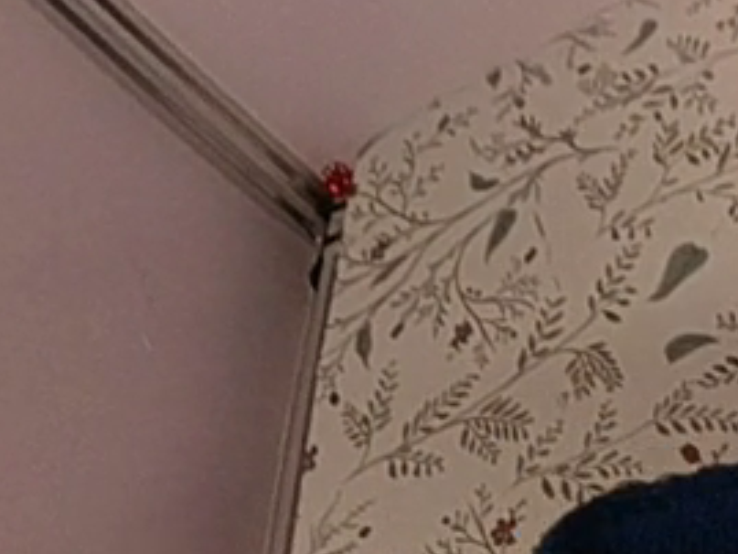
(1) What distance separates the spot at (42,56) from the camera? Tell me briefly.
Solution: The z-distance from the camera to the spot at (42,56) is 53.7 centimeters.
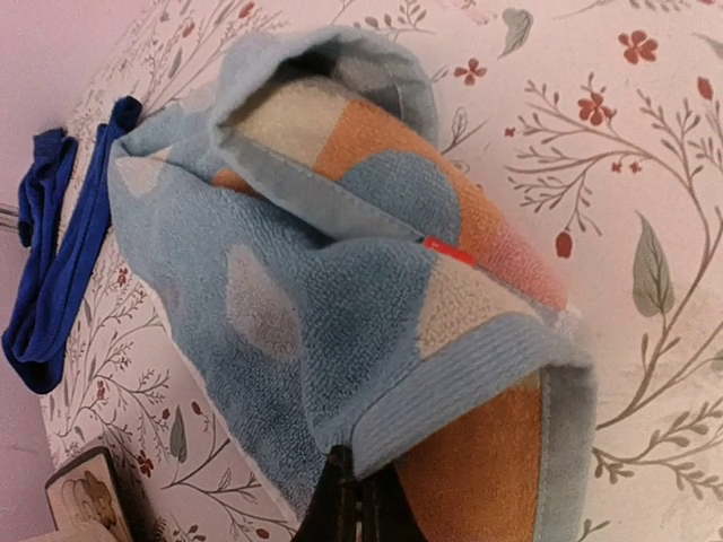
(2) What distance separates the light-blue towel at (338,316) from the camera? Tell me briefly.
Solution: The z-distance from the camera to the light-blue towel at (338,316) is 10.8 centimeters.
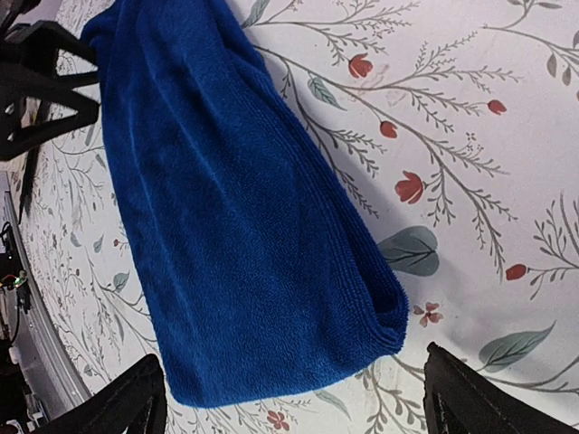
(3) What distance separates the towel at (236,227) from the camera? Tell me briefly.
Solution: The z-distance from the camera to the towel at (236,227) is 14.8 centimeters.
